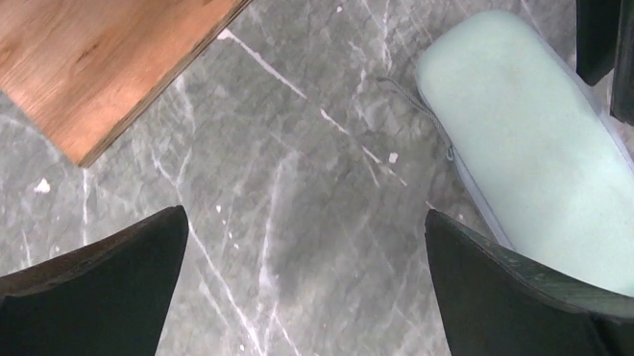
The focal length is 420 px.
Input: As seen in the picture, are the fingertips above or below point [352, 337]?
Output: Above
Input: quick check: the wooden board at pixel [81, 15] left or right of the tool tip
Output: Left
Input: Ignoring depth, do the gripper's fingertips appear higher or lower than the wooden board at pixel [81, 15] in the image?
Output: Lower
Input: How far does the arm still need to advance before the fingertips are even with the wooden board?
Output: Approximately 208 mm
